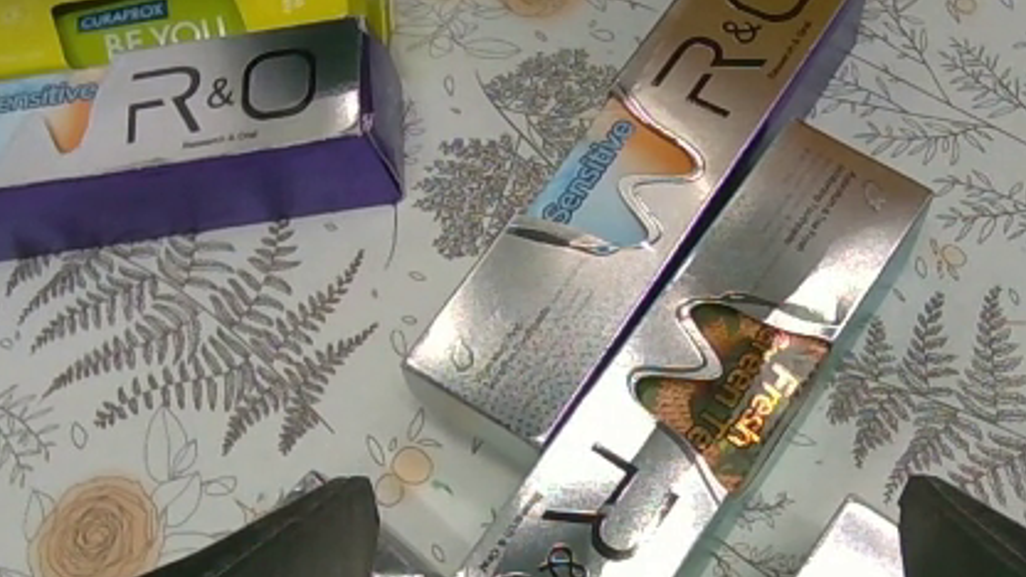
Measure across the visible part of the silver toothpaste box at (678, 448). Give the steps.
Physical span ≈ 4.5 cm
Endpoints: (593, 387), (735, 489)
Span in the image = sqrt((735 - 593)^2 + (489 - 387)^2) = 175 px
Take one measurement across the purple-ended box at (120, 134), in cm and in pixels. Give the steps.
Physical span ≈ 5.5 cm
Endpoints: (110, 67), (136, 240)
Span in the image = sqrt((136 - 110)^2 + (240 - 67)^2) = 175 px
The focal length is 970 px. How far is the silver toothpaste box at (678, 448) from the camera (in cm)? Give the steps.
Distance from the camera = focal length * physical span / span in the image = 970 * 4.5 / 175 = 24.9 cm
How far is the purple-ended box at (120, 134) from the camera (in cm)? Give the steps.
Distance from the camera = focal length * physical span / span in the image = 970 * 5.5 / 175 = 30.5 cm
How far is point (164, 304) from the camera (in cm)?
31.9
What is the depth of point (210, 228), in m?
0.325
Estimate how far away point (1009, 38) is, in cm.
33.0
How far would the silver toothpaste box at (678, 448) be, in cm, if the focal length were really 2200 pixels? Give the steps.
Distance from the camera = focal length * physical span / span in the image = 2200 * 4.5 / 175 = 56.6 cm
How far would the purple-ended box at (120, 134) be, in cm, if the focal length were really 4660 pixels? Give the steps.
Distance from the camera = focal length * physical span / span in the image = 4660 * 5.5 / 175 = 146.5 cm
